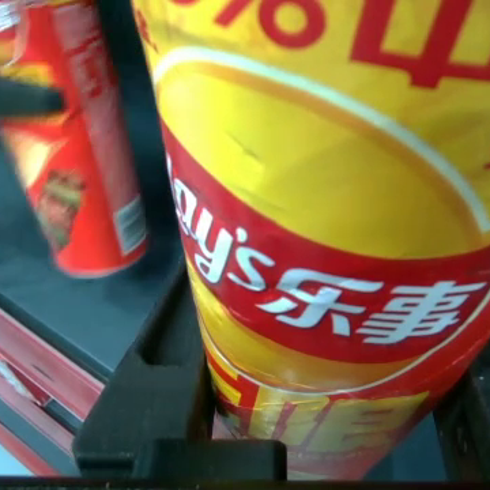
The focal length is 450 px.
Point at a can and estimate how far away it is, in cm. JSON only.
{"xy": [31, 40], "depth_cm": 21.0}
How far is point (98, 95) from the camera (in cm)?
24.0
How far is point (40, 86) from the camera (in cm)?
21.2
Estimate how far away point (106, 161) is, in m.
0.260
